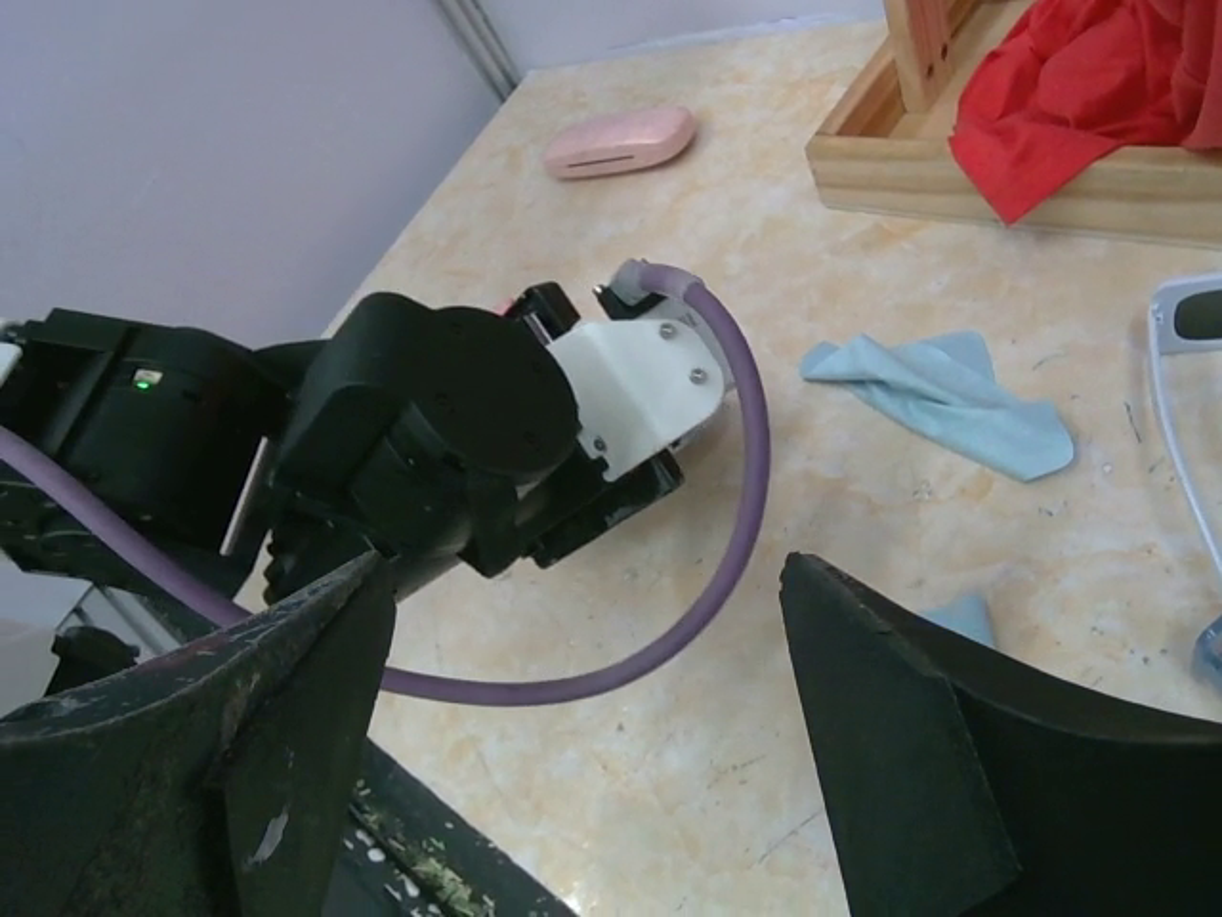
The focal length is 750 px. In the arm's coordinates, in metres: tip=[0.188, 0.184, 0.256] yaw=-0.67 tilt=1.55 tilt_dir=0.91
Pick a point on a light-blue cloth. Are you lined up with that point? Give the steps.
Light-blue cloth: pixel (936, 386)
Going straight down, the gripper lands at: (853, 829)
Offset right in the image: about 0.091 m
Offset up in the image: about 0.205 m
Image right, in the arm's axes = (cos(yaw), sin(yaw)) = (cos(-0.67), sin(-0.67)) = (0.784, -0.621)
Image up, in the arm's axes = (-sin(yaw), cos(yaw)) = (0.621, 0.784)
Move = offset right * image right + offset up * image up = 0.091 * (0.784, -0.621) + 0.205 * (0.621, 0.784) = (0.199, 0.104) m
Goal = tip + move = (0.188, 0.184) + (0.199, 0.104) = (0.387, 0.288) m
Distance to move = sqrt(0.199^2 + 0.104^2) = 0.225 m
Lined up (within 0.02 m)? 0.225 >= 0.02, so no
